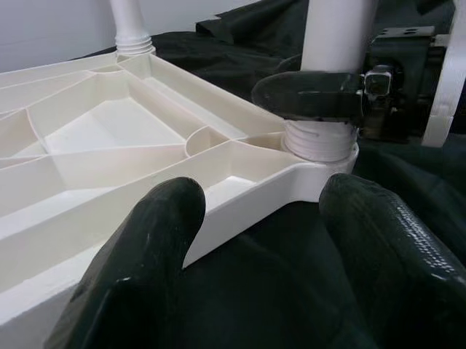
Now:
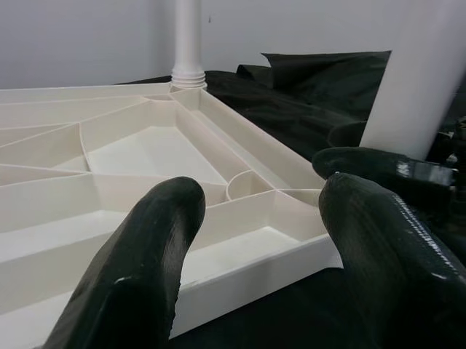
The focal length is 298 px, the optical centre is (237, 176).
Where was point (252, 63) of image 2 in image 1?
[207, 19]
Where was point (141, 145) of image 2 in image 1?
[101, 120]
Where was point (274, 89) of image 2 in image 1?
[234, 44]
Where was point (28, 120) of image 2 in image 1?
out of view
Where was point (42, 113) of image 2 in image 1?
out of view
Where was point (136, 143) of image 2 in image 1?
[96, 119]
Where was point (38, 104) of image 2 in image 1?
out of view
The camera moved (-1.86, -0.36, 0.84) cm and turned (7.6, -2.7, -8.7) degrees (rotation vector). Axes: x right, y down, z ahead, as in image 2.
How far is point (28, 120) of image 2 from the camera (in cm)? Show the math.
Same point in image 1: out of view, so can't triangulate
Depth by eye ≈ 30.0 cm
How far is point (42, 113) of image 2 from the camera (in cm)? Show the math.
Same point in image 1: out of view, so can't triangulate
Depth by eye ≈ 30.8 cm
